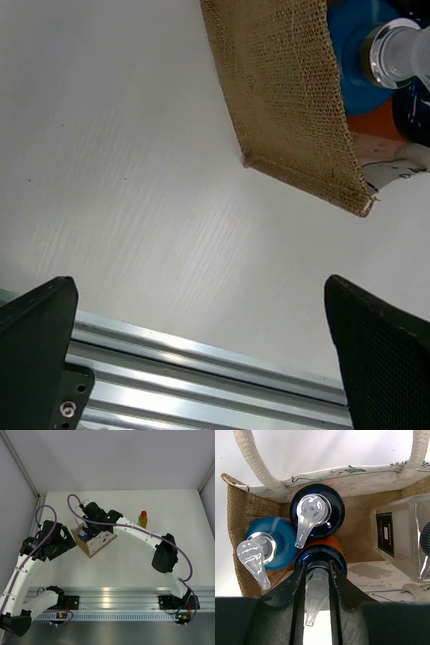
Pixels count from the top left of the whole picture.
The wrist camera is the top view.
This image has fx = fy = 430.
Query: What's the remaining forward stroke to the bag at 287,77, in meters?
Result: The bag at 287,77: 0.123 meters.
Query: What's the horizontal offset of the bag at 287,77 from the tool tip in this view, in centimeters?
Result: From here, 4.6 centimeters right.
